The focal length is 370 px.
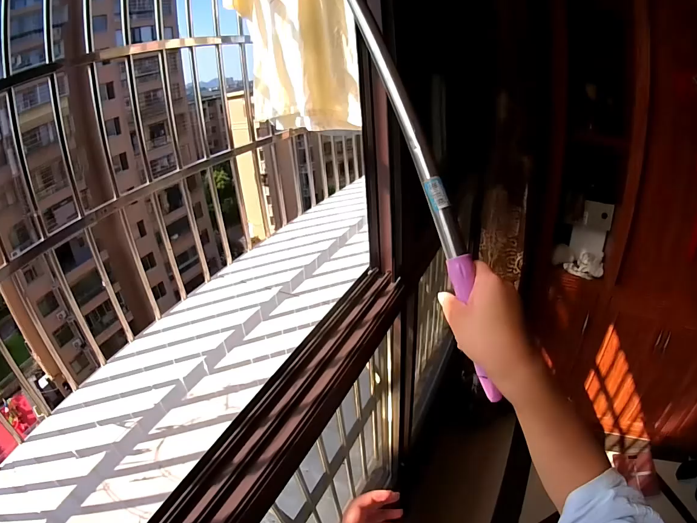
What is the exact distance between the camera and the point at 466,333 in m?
0.293

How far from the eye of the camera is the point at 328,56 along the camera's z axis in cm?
74.4

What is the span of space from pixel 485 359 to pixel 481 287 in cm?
6.4

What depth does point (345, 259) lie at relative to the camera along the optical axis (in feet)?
3.694

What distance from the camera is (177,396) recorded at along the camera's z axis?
0.664 meters

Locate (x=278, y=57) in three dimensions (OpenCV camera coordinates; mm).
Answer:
(-178, -520, 829)

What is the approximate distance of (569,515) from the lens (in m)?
0.240

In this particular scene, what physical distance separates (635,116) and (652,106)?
0.250 ft

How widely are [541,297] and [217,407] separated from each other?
3.996ft

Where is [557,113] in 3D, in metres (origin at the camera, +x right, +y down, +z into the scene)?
(0.668, -0.501, 0.998)

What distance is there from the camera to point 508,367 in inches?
10.67

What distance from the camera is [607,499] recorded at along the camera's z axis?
0.716ft

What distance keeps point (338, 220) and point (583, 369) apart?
4.127 feet

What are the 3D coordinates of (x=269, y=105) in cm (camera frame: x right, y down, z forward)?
(-21.2, -42.4, 92.7)

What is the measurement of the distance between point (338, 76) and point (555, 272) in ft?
3.523

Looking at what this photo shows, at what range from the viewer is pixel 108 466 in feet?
1.618

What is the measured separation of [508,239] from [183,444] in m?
1.106

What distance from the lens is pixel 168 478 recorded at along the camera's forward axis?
488 mm
